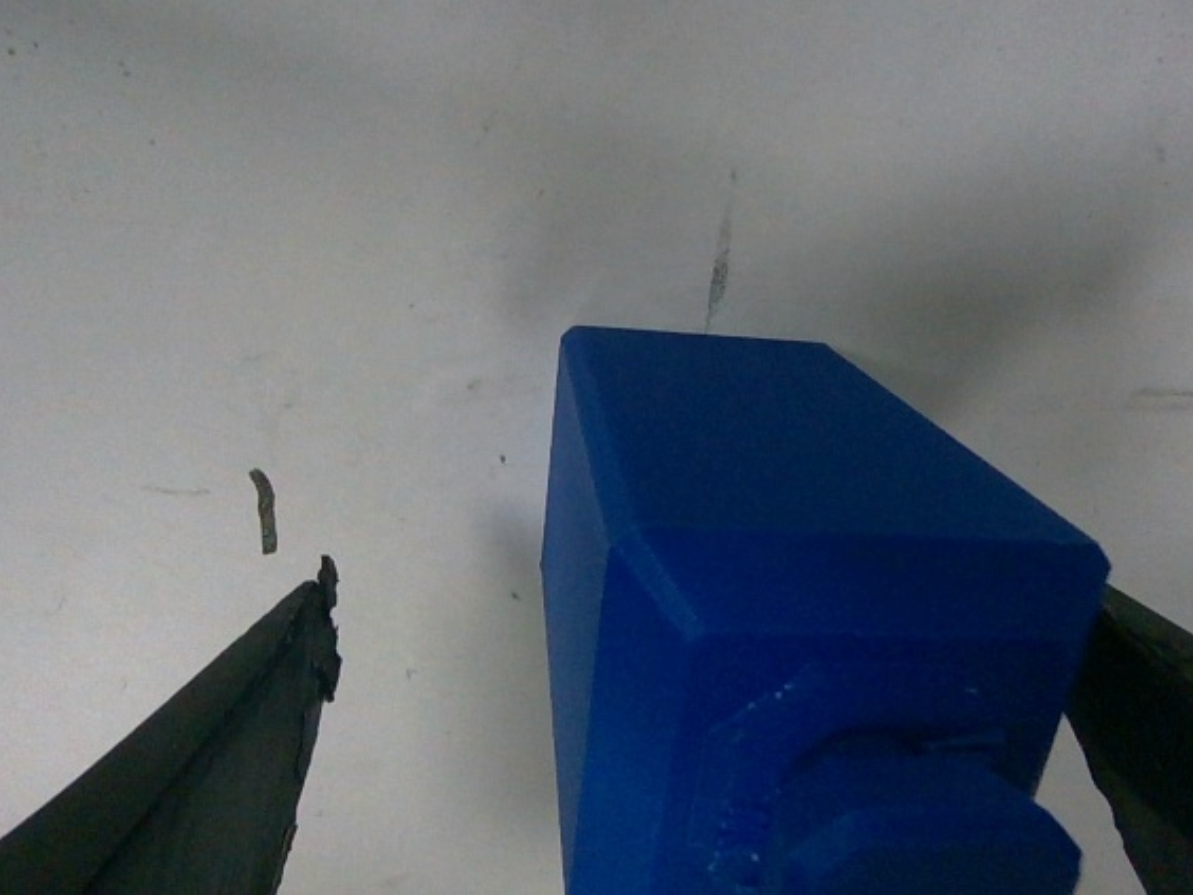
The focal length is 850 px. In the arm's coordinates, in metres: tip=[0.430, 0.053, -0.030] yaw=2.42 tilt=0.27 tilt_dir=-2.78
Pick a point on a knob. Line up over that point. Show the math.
Knob: pixel (916, 834)
Going straight down, the gripper lands at: (642, 586)
Offset right in the image ~ 0.012 m
Offset up in the image ~ 0.001 m
Image right, in the arm's axes = (cos(yaw), sin(yaw)) = (cos(2.42), sin(2.42)) = (-0.751, 0.661)
Image up, in the arm's axes = (-sin(yaw), cos(yaw)) = (-0.661, -0.751)
Move = offset right * image right + offset up * image up = 0.012 * (-0.751, 0.661) + 0.001 * (-0.661, -0.751) = (-0.010, 0.007) m
Target = tip + move = (0.430, 0.053) + (-0.010, 0.007) = (0.420, 0.060) m
Distance to move = sqrt((-0.010)**2 + 0.007**2) = 0.012 m
Lined up before the move (within 0.02 m)? 0.012 < 0.02, so yes
